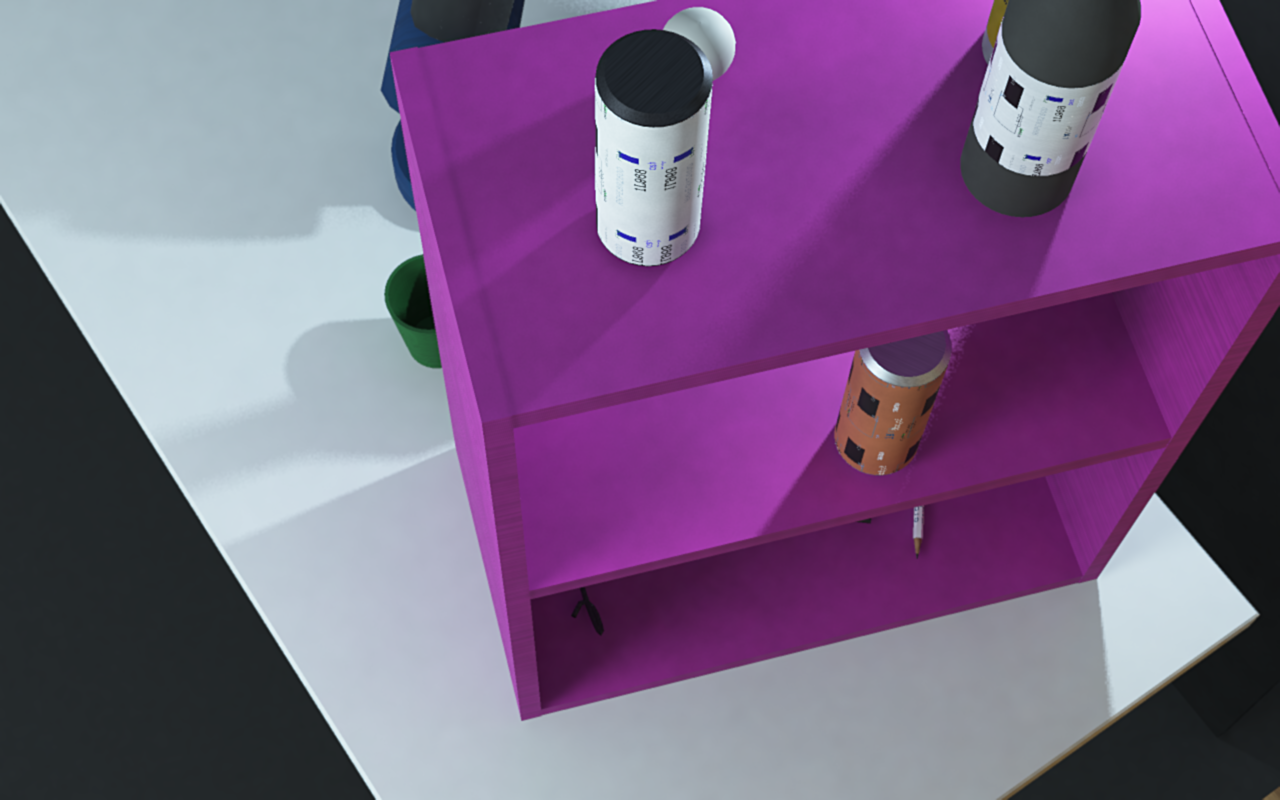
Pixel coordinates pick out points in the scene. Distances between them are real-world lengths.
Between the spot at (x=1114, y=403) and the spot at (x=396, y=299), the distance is 0.56m.
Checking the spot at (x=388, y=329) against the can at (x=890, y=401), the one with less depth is the can at (x=890, y=401).
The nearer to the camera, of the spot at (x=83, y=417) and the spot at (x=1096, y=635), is the spot at (x=1096, y=635).
